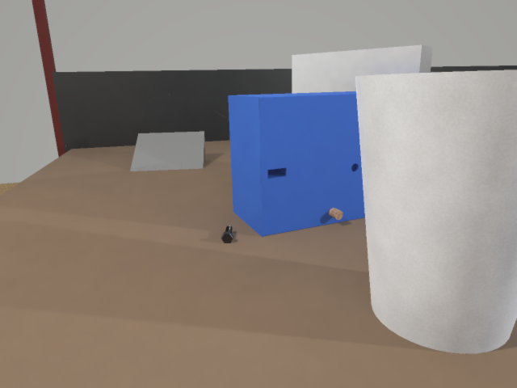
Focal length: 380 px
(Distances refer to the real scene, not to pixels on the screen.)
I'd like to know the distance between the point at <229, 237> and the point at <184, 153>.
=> 30.0 centimeters
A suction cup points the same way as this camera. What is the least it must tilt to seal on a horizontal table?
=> 74°
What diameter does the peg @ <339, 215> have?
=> 0.7 centimeters
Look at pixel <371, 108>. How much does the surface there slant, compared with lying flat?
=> 83°
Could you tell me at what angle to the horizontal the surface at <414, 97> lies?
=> 83°
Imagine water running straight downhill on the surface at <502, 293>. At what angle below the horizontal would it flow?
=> 83°
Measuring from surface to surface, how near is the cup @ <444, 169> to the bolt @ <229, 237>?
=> 10.7 centimeters
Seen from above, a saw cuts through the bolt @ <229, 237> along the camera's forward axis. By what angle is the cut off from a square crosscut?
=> 90°
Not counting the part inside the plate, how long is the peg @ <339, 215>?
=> 0.8 centimeters
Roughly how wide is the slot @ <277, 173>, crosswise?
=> 0.7 centimeters
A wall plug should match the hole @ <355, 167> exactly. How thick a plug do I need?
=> 0.7 centimeters
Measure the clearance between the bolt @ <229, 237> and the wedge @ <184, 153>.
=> 24.5 centimeters
